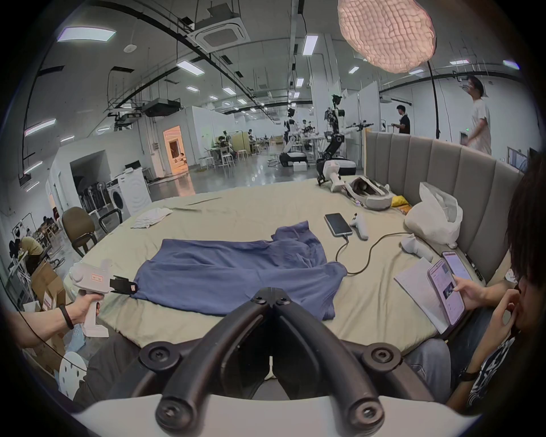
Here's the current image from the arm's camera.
**Question:** I'm trying to figure out if the spot at pixel (348, 236) or the spot at pixel (303, 335) is closer to the camera. Which? Tell me briefly.
**Answer:** Going with the spot at pixel (303, 335).

**Question:** Is the spot at pixel (192, 329) nearer the camera than the spot at pixel (251, 87) is?
**Answer:** Yes.

**Question:** Range to the spot at pixel (217, 126)? Tell me briefly.
**Answer:** The depth is 635.9 cm.

**Question:** What depth does the camera see the spot at pixel (225, 97) at? Tell me briefly.
**Answer:** 591.0 cm, roughly.

